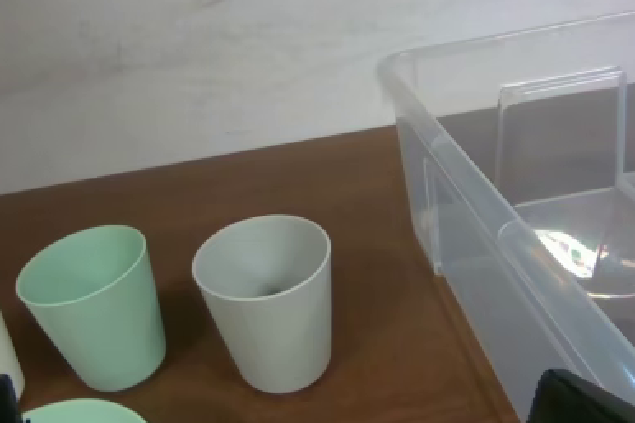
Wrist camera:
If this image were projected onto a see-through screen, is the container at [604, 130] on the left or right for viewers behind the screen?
Left

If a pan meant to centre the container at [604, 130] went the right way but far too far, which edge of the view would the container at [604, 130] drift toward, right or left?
Left

